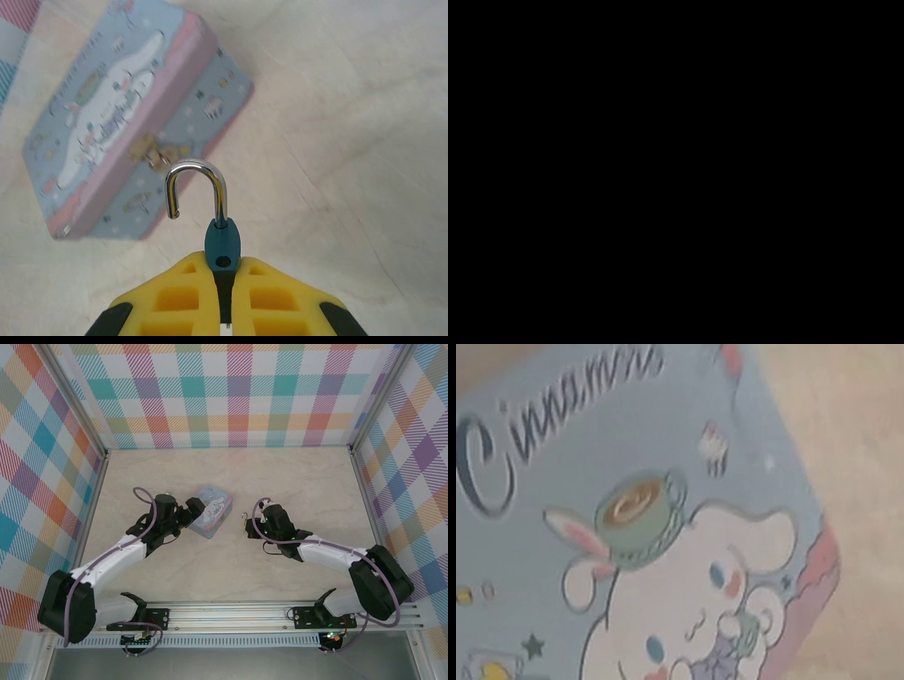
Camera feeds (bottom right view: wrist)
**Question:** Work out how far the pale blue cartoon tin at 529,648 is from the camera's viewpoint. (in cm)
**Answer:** 15.6 cm

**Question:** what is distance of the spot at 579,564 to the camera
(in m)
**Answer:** 0.170 m

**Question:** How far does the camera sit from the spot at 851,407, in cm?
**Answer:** 44.3 cm

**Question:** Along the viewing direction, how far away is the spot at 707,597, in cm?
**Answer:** 20.3 cm

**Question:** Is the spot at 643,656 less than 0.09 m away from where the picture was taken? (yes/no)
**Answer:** no

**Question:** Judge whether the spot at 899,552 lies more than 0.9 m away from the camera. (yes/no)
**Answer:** no

